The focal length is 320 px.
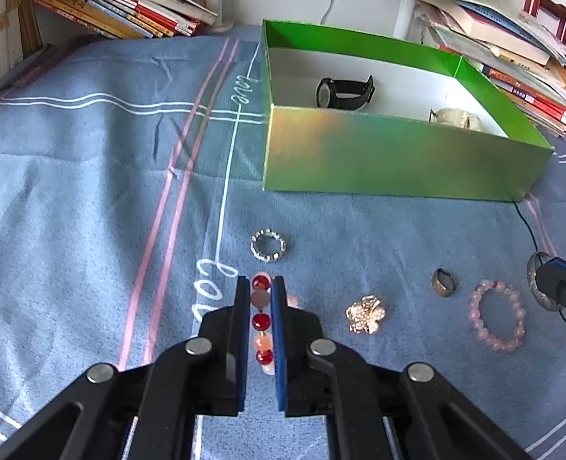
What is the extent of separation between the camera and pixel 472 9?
0.293m

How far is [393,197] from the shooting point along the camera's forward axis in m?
0.250

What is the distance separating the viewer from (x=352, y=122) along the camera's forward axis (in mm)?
190

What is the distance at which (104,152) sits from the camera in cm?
23.6

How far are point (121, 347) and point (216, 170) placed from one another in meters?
0.153

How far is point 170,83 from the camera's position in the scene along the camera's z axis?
326 mm

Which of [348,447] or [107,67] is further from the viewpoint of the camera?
[107,67]

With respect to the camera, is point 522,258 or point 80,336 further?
point 522,258

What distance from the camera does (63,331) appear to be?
14.9 centimetres

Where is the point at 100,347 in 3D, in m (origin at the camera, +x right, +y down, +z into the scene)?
(-0.100, 0.069, 0.149)

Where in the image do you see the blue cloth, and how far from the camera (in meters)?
[50, 197], 0.207 meters

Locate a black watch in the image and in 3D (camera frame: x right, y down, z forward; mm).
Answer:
(344, 92), at (69, -148, 321)

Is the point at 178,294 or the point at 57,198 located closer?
the point at 178,294

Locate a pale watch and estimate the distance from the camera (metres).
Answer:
(456,118), 0.308 metres

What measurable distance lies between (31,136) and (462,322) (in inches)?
16.75

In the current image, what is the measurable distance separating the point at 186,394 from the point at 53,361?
13.7cm

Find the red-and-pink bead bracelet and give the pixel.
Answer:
(260, 320)

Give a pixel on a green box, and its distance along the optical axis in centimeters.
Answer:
(387,155), 21.4 centimeters

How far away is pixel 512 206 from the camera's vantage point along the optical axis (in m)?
0.267

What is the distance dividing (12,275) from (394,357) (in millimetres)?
256

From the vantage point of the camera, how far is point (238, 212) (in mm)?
223

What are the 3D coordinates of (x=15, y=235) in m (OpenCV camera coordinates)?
(-0.203, 0.009, 0.179)
